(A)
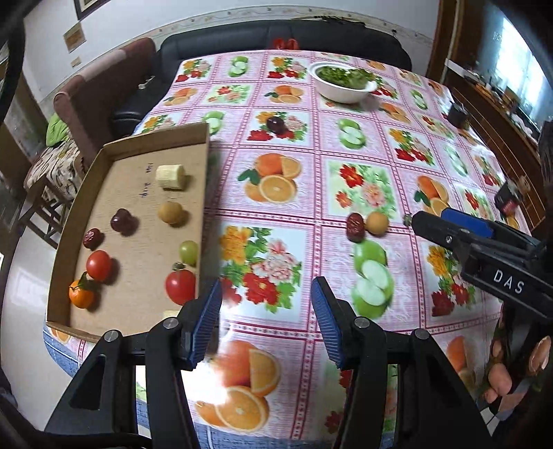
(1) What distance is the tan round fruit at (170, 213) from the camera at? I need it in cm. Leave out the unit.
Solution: 21.7
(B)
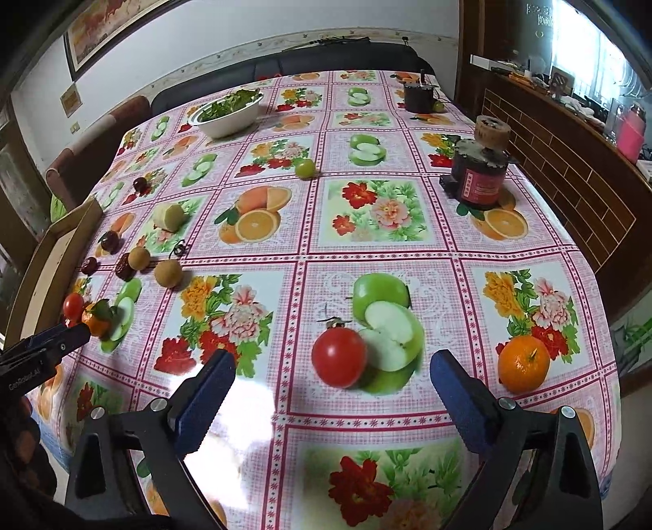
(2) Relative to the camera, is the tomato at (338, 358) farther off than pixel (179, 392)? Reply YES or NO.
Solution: YES
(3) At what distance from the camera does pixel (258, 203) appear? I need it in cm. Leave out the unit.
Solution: 24.7
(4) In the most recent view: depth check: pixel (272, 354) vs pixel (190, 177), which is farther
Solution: pixel (190, 177)
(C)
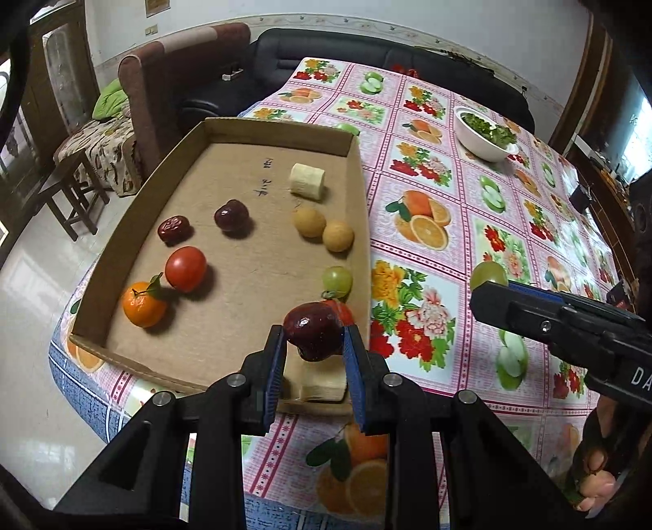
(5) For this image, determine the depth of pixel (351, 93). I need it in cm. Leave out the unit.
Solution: 42.5
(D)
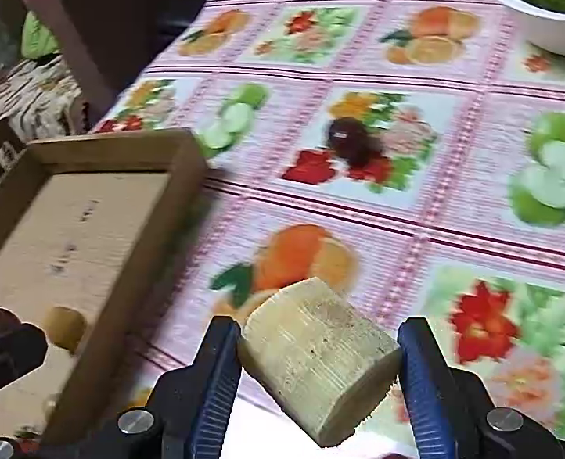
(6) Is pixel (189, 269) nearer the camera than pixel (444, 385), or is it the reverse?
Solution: pixel (444, 385)
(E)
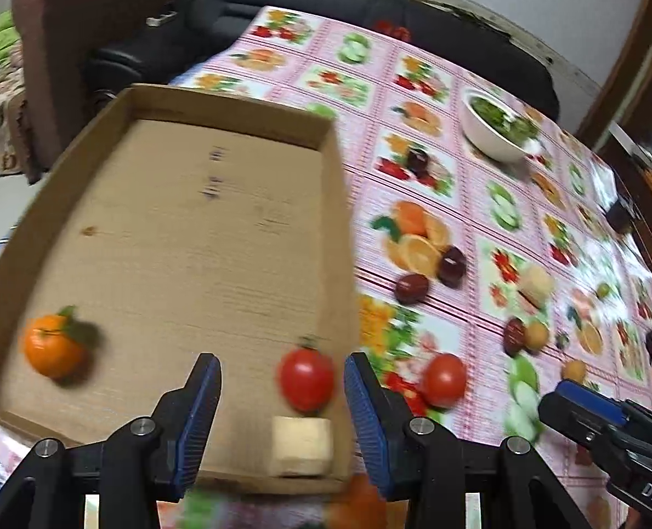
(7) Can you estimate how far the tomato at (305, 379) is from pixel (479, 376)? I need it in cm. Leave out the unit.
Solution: 14.5
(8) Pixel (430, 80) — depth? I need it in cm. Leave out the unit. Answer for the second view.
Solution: 45.0
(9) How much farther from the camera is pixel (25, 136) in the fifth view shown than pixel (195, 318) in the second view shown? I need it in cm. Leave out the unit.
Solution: 74.3
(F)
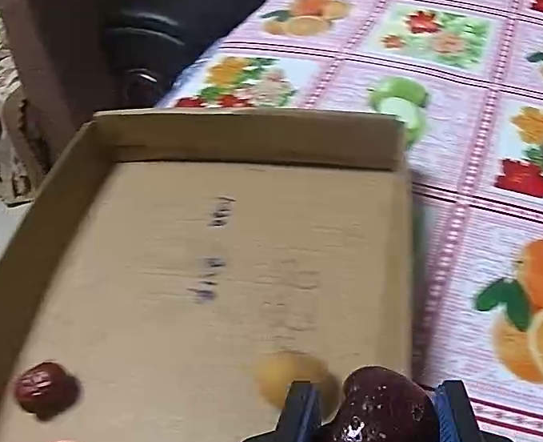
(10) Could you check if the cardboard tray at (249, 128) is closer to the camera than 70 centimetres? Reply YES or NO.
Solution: YES
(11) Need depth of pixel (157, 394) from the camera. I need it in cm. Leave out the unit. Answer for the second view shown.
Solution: 13.8
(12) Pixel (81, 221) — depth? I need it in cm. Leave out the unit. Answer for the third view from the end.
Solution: 35.6
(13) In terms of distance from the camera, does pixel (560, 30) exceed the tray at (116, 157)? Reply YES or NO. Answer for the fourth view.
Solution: NO
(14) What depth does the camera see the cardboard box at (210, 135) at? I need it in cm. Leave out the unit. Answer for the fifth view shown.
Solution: 29.0
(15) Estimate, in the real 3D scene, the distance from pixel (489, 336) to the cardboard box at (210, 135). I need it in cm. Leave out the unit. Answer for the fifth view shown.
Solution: 30.4
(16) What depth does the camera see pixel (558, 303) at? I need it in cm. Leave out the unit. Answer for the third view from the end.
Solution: 19.1
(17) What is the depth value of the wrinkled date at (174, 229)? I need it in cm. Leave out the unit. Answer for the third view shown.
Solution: 19.4
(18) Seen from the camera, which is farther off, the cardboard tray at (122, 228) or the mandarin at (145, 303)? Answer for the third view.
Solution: cardboard tray
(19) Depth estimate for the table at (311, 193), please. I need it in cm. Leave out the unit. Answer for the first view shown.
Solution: 25.4
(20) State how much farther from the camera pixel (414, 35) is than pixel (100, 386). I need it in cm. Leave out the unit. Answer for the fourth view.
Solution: 11.3
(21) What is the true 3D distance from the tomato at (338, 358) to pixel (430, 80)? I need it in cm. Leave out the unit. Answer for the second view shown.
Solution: 68.1
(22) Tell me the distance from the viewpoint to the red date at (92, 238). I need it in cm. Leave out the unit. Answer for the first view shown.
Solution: 20.5
